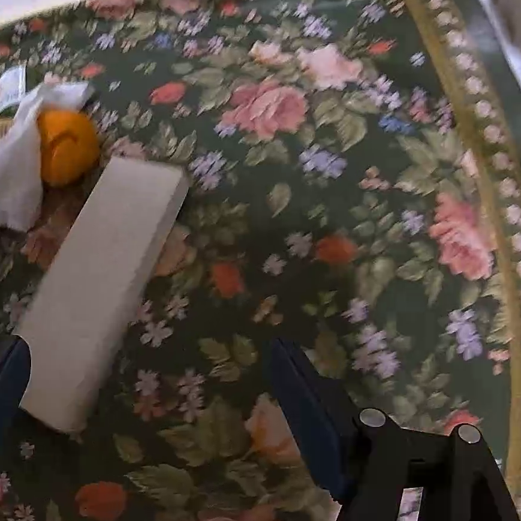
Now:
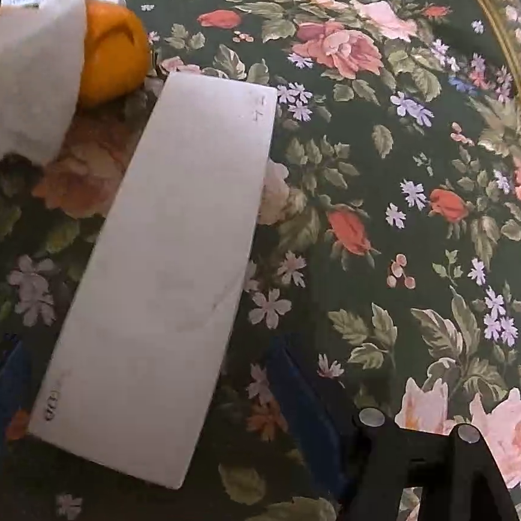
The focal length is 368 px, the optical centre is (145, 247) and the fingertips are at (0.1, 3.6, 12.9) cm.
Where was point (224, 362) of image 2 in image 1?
[116, 368]
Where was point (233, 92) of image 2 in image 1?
[143, 179]
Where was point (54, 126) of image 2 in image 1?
[28, 208]
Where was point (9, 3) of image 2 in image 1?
[1, 100]
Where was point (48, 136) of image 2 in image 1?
[24, 214]
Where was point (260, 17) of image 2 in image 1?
[201, 87]
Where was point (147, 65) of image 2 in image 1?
[101, 147]
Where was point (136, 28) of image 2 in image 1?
[83, 129]
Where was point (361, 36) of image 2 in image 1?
[290, 92]
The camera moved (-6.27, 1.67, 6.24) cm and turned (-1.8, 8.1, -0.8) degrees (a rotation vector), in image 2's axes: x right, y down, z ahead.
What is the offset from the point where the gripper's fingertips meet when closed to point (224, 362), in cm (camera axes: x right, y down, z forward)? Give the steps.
In image 1: (116, 368)
Lens distortion: small
Corrected for the turn = (116, 368) rotated by (1.8, -8.1, 0.8) degrees = (62, 357)
Parallax in x = 62 − 224 = -162 px
Pixels from centre = 62 − 145 = -83 px
Depth = (focal length × move right − pixels from centre × move ahead) / parallax = (368 × (-6.27) − (-83) × 6.24) / (-162) = (-2307.36 − (-517.92)) / (-162) = -1789.44 / (-162) = 11.0 cm
Right of the camera ≈ 2.5 cm
Down from the camera ≈ 3.6 cm
Offset = (right, down, depth) − fingertips = (2.5, 3.6, 11.0) − (0.1, 3.6, 12.9) = (2.4, 0.0, -1.9) cm
Is that point where the fingertips would close? maybe
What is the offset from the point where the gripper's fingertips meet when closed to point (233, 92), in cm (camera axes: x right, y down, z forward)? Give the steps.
In image 1: (143, 179)
Lens distortion: noticeable, but triangulation still works here
Corrected for the turn = (143, 179) rotated by (1.8, -8.1, 0.8) degrees = (91, 166)
Parallax in x = 91 − 233 = -142 px
Pixels from centre = 91 − 145 = -54 px
Depth = (focal length × move right − pixels from centre × move ahead) / parallax = (368 × (-6.27) − (-54) × 6.24) / (-142) = (-2307.36 − (-336.96)) / (-142) = -1970.4 / (-142) = 13.9 cm
Right of the camera ≈ 3.6 cm
Down from the camera ≈ -6.4 cm
Offset = (right, down, depth) − fingertips = (3.6, -6.4, 13.9) − (0.1, 3.6, 12.9) = (3.5, -10.0, 1.0) cm
Is that point where the fingertips would close? no
